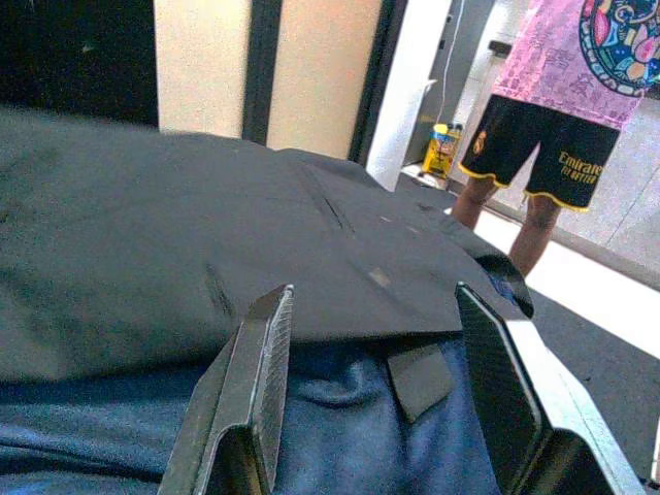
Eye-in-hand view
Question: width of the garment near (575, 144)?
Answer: Maybe 21.1 centimetres.

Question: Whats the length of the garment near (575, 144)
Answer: Probably 30.4 centimetres.

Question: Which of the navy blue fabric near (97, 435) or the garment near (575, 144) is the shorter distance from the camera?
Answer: I'd say the navy blue fabric.

